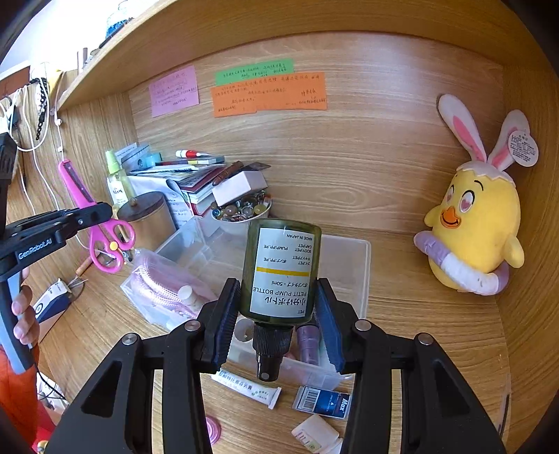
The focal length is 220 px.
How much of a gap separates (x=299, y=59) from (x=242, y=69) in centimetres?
9.9

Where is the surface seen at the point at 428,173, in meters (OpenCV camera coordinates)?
(0.252, -0.097, 0.280)

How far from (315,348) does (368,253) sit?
11.5 cm

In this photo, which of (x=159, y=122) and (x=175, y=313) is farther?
(x=159, y=122)

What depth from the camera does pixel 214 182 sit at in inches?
12.94

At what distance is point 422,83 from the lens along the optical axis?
0.204 meters

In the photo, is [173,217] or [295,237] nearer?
[295,237]

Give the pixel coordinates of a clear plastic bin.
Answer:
[353, 255]

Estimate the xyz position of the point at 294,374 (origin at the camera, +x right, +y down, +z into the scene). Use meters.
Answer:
(0.016, 0.122, 0.158)

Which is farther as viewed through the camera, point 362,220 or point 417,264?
point 362,220

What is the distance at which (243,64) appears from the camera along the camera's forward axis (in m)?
0.281

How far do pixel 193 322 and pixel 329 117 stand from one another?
0.331 meters

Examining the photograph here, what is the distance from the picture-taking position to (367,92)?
9.88 inches

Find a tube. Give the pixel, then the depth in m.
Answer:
(250, 388), 0.171 m

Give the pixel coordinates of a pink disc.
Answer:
(213,428)

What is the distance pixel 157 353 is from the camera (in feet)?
0.211

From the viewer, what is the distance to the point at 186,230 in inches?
11.90

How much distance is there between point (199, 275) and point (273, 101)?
307mm

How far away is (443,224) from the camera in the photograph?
0.224 metres

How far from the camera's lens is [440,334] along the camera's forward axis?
0.186 m

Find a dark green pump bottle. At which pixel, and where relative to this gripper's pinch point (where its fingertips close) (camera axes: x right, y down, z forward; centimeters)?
(281, 269), offset (0.2, -1.9, -2.8)

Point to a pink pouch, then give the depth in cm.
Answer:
(161, 283), 18.7 cm

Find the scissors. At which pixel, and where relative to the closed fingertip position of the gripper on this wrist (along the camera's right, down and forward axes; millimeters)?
(97,237), offset (-178, -32, 34)
